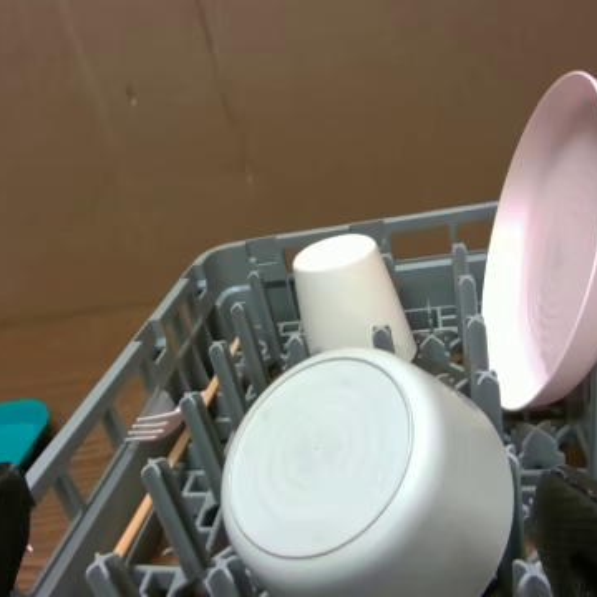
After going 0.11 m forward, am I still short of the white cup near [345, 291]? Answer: yes
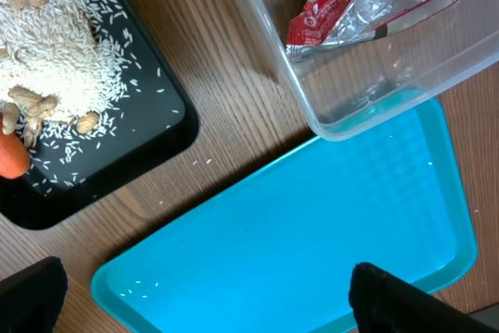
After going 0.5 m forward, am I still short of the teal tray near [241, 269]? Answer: no
